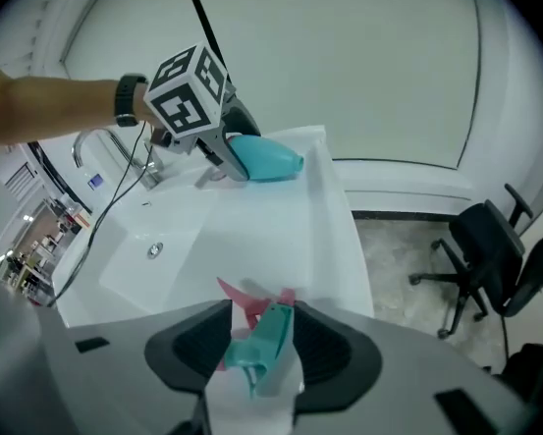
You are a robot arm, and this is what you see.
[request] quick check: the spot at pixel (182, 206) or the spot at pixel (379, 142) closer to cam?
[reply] Going with the spot at pixel (182, 206).
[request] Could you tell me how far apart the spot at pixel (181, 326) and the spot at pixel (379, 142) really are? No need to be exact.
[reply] About 131 cm, straight-line.
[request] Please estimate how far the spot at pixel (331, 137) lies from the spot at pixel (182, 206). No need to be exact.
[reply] Roughly 103 cm.
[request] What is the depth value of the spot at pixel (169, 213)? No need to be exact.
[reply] Around 39 cm.
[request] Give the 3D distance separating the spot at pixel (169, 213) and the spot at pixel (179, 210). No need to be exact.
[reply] Roughly 5 cm.
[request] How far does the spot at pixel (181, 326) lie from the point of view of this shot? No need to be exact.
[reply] Roughly 5 cm from the viewpoint.
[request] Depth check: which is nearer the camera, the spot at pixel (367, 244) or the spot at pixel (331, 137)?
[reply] The spot at pixel (367, 244), by the look of it.
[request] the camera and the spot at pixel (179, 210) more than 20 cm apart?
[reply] yes
